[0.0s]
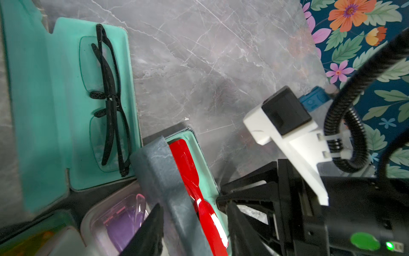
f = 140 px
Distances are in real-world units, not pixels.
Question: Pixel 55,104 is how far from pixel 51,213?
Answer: 3.6 inches

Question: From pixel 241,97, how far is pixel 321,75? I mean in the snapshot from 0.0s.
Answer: 12.4 inches

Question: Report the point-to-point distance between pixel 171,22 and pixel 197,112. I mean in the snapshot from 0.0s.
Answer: 5.4 inches

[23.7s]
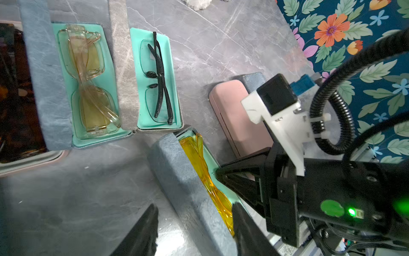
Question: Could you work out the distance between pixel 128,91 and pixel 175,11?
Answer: 10.5 inches

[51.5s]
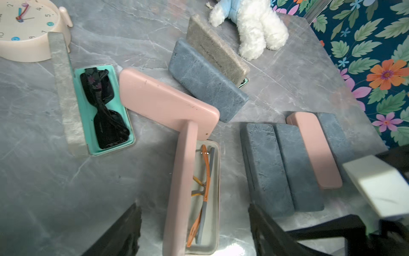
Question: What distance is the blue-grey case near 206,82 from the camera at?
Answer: 10.3 inches

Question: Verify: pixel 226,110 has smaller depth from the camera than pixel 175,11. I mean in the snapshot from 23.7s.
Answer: Yes

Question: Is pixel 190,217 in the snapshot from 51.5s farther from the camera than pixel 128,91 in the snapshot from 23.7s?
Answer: Yes

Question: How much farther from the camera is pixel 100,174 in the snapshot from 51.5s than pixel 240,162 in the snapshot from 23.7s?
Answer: 1.4 inches

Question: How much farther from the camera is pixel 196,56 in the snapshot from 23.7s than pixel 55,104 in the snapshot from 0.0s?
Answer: 6.1 inches

